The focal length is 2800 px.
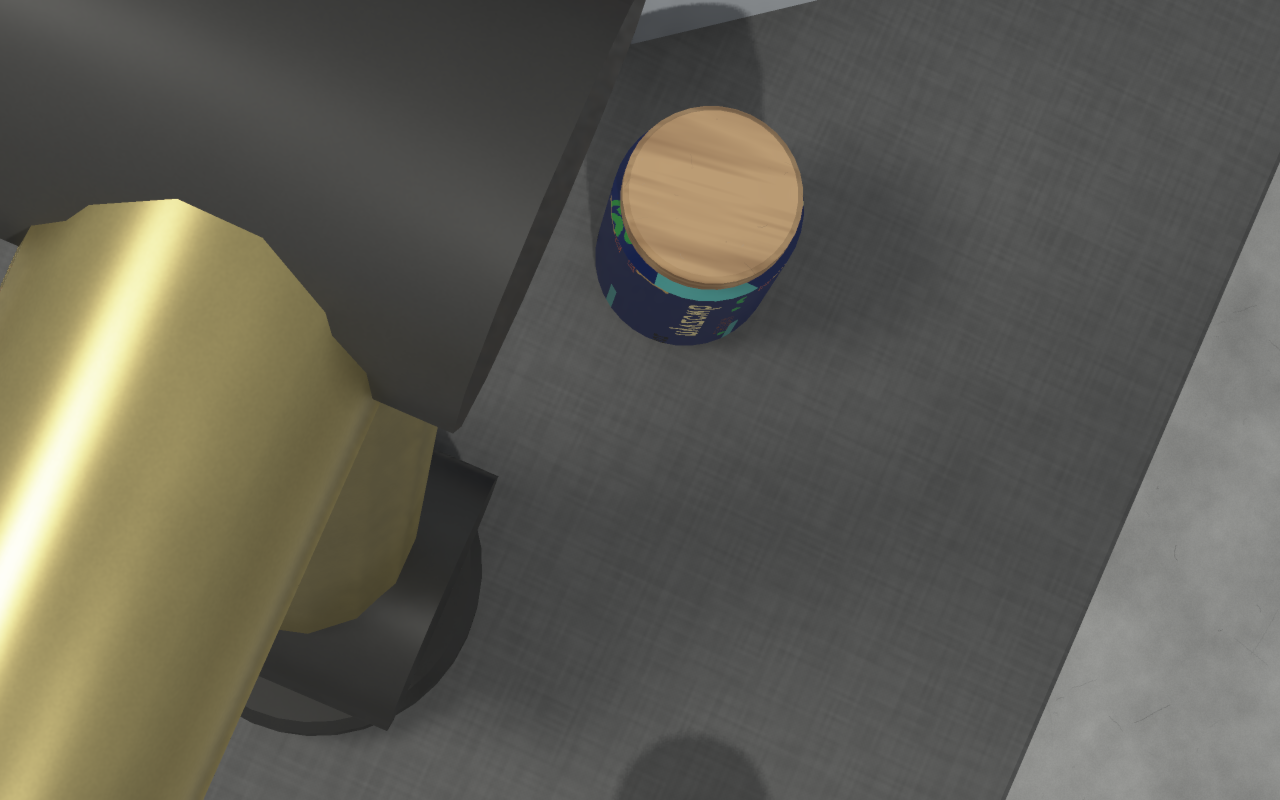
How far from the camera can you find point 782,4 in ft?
3.466

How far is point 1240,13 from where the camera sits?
1076mm

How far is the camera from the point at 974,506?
3.411ft

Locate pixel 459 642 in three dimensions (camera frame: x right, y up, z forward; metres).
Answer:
(-0.064, -0.085, 0.986)

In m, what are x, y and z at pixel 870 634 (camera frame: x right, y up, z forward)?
(0.085, -0.086, 1.030)

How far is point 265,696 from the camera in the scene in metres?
0.975

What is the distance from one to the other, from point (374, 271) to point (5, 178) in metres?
0.065

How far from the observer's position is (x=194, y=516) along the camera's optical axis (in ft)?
1.510

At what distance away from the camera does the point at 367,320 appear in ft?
1.524

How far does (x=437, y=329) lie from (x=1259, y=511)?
60.10 inches

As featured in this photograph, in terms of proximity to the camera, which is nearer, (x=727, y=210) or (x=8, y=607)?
(x=8, y=607)

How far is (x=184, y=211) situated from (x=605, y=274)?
1.818 ft

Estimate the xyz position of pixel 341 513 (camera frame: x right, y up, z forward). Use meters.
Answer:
(-0.074, -0.028, 0.694)

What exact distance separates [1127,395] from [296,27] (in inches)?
25.48

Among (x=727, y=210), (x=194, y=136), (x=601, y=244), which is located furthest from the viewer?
(x=601, y=244)

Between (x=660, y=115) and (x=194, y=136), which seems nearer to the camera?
(x=194, y=136)

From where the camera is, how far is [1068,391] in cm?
104.9

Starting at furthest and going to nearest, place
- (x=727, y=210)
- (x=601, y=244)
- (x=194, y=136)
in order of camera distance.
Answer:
(x=601, y=244)
(x=727, y=210)
(x=194, y=136)

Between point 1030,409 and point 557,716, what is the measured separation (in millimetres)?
210

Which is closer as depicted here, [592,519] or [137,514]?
[137,514]

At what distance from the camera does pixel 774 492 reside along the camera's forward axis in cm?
103.5

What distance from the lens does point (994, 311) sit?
1.051 m

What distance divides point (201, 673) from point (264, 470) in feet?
0.117
